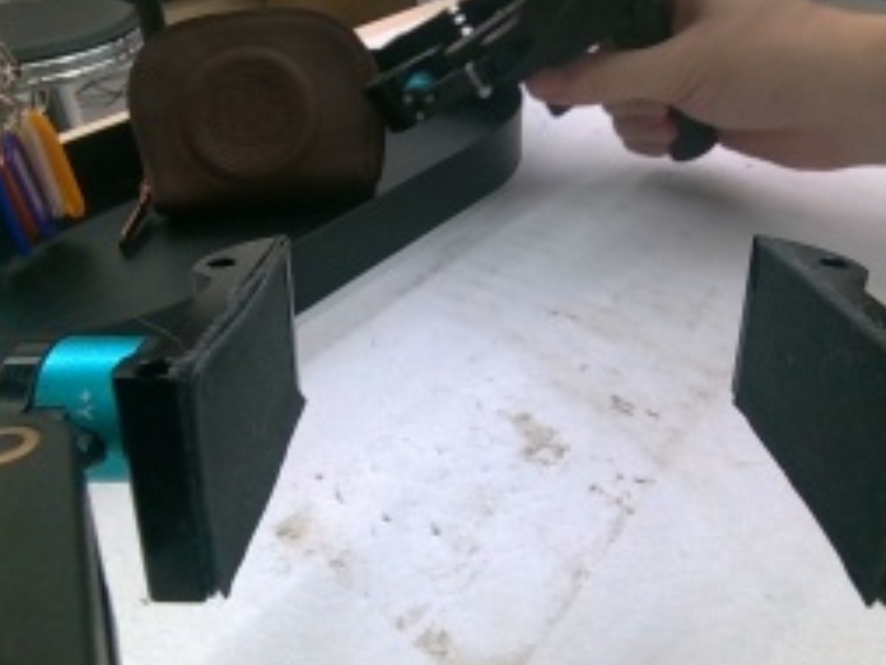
the brown leather pouch aperture needed: 0.098 m
